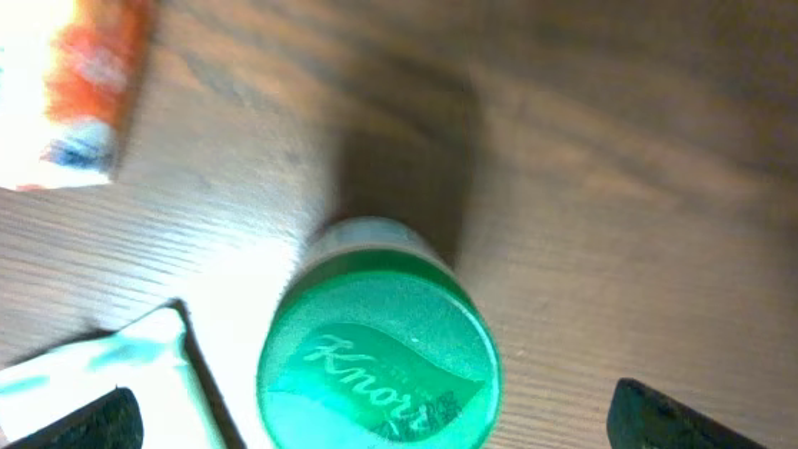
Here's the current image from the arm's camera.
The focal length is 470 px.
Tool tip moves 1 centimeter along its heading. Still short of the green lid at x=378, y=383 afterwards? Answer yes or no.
yes
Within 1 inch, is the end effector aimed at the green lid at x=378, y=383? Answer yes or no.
yes
